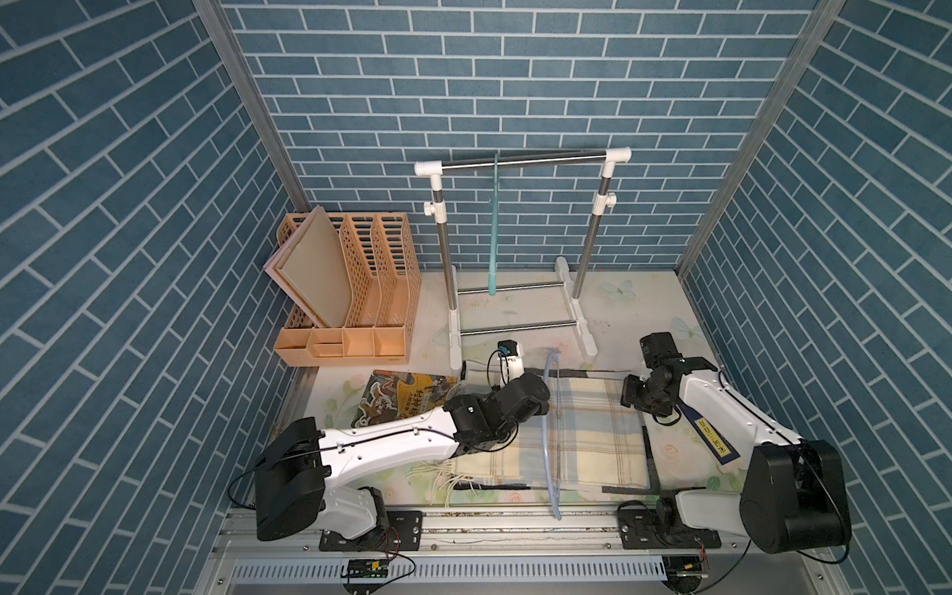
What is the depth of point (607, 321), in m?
1.11
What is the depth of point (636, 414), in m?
0.89
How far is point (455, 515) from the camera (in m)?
0.78
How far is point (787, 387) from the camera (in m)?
0.83
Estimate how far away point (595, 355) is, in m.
0.99
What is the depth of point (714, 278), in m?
1.11
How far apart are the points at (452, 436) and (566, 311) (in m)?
0.69
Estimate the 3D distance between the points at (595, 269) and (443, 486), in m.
0.84
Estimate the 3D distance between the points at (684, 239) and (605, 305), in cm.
33.7
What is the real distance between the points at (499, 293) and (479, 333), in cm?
16.6
